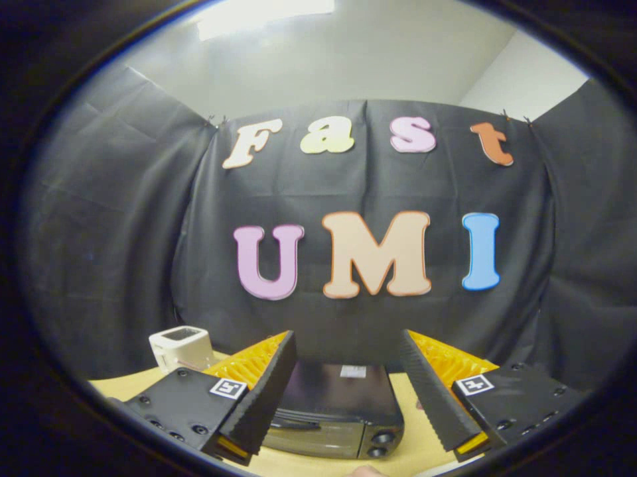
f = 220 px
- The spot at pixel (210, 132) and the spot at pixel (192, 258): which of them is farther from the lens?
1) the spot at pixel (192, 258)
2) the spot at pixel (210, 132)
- 2) the spot at pixel (210, 132)
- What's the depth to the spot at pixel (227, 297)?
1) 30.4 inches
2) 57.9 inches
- 1) 30.4 inches
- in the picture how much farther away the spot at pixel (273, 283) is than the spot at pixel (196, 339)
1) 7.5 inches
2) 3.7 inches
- 1) 7.5 inches
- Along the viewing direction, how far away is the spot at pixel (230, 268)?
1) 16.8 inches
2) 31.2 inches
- 2) 31.2 inches
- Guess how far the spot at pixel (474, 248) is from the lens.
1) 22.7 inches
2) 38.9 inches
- 1) 22.7 inches
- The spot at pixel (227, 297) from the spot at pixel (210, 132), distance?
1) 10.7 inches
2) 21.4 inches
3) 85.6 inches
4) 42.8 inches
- 4) 42.8 inches
